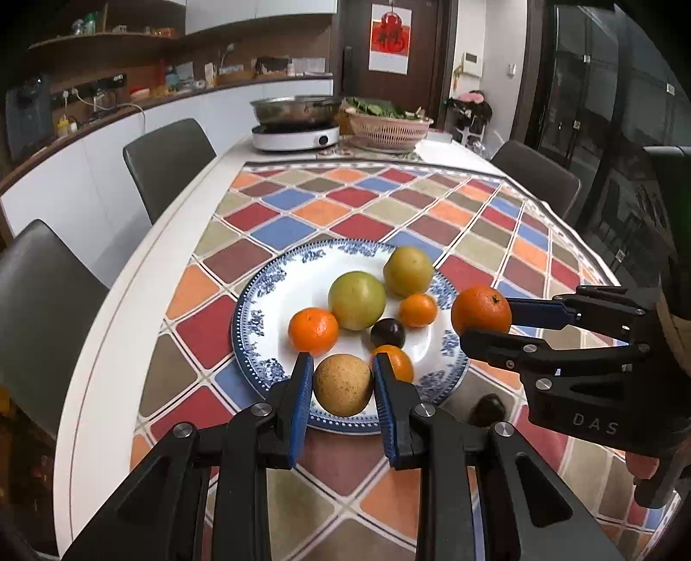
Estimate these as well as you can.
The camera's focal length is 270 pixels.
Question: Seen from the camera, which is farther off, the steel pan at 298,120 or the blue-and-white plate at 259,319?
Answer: The steel pan

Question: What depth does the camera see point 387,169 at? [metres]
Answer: 0.545 m

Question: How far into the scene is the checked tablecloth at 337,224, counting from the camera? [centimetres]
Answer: 36.3 cm

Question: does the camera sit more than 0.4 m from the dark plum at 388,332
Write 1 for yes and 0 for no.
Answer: 0

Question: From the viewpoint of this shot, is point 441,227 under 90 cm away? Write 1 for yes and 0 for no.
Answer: 1

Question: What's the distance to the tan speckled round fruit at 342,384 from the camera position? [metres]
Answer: 0.102 m

